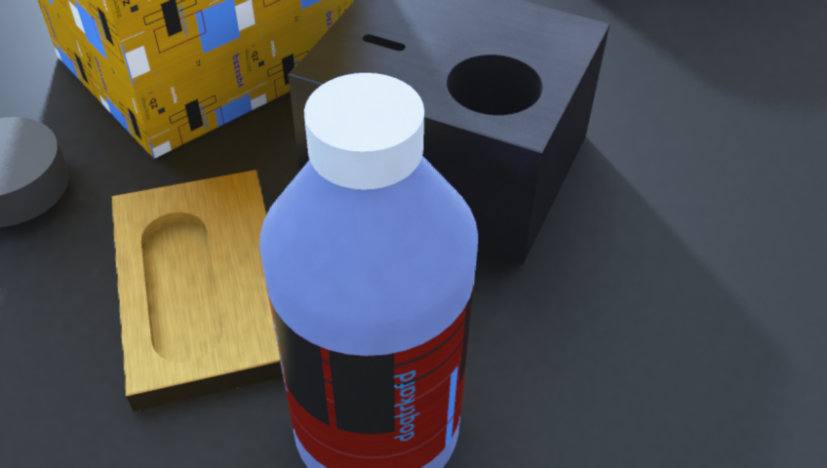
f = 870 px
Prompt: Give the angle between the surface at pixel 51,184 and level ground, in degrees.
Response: About 90 degrees

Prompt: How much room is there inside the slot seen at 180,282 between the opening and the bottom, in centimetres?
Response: About 0.7cm

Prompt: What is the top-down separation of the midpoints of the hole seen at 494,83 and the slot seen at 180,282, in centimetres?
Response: About 14.4cm

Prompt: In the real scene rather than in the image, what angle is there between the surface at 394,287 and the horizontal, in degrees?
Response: About 59 degrees

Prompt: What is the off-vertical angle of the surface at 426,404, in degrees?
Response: About 0 degrees

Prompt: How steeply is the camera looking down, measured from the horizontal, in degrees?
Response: About 48 degrees

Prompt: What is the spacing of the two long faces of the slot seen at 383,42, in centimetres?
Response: About 0.6cm

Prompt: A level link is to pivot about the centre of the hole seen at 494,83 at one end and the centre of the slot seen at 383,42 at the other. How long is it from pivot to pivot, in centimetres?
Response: About 5.4cm

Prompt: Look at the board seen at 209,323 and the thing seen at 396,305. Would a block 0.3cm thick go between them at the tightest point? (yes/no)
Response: Yes

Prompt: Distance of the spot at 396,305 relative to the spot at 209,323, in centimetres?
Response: About 14.8cm

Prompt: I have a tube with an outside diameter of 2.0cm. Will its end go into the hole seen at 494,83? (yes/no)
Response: Yes

